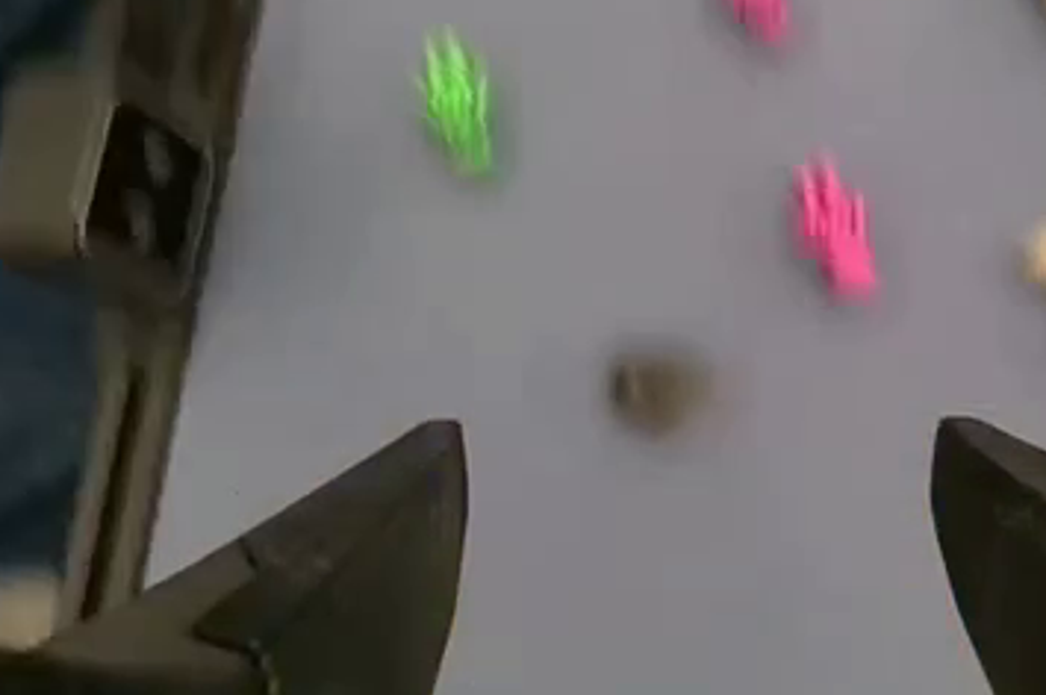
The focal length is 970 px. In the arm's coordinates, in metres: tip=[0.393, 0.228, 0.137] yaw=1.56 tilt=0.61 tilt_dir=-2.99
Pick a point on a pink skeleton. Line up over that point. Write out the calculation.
Pink skeleton: pixel (829, 210)
Where the gripper would land: (714, 515)
Error right in the image: about 0.030 m
Error up in the image: about 0.075 m
Image right, in the arm's axes = (cos(yaw), sin(yaw)) = (cos(1.56), sin(1.56)) = (0.011, 1.000)
Image up, in the arm's axes = (-sin(yaw), cos(yaw)) = (-1.000, 0.011)
Move = error right * image right + error up * image up = 0.030 * (0.011, 1.000) + 0.075 * (-1.000, 0.011) = (-0.075, 0.031) m
Target = tip + move = (0.393, 0.228) + (-0.075, 0.031) = (0.318, 0.259) m
Distance to move = sqrt((-0.075)^2 + 0.031^2) = 0.081 m
Lined up before the move (within 0.02 m)? 0.081 >= 0.02, so no
